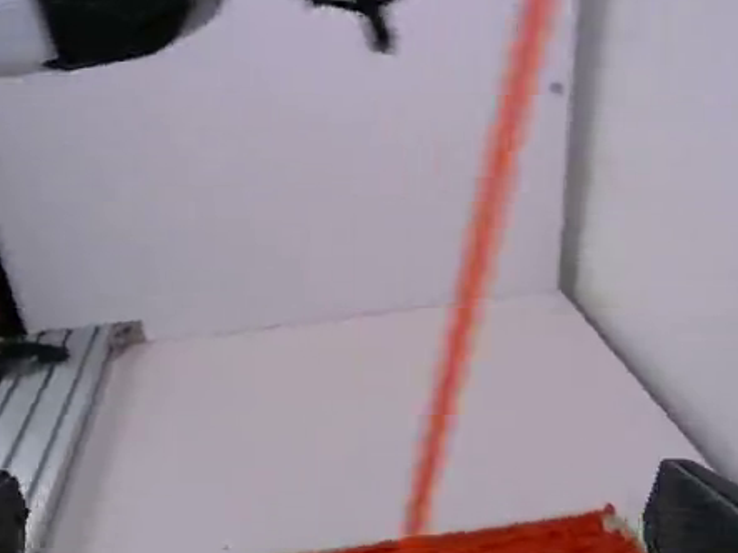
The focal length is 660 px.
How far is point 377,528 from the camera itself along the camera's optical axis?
62.7 centimetres

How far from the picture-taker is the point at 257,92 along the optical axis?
0.789 meters

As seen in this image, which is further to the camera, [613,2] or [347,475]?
[613,2]

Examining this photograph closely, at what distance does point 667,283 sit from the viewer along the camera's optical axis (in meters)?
0.760

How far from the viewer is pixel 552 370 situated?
32.71 inches

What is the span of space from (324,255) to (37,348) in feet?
1.299

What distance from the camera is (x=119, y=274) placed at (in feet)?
2.864

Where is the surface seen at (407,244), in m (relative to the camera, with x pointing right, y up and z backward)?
(0.052, 0.046, -0.920)

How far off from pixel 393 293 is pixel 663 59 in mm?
452

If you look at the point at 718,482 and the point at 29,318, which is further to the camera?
the point at 29,318

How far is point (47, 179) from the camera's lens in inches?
31.45

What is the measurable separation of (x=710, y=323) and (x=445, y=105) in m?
0.398

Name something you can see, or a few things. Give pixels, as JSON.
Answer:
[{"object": "strap", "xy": [482, 257]}]

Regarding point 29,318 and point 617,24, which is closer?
point 617,24

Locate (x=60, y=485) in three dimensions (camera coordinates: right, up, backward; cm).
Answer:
(-31.8, -21.6, -65.9)

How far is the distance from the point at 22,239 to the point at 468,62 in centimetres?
62.1

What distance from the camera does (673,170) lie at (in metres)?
0.719

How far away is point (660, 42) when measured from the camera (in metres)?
0.713
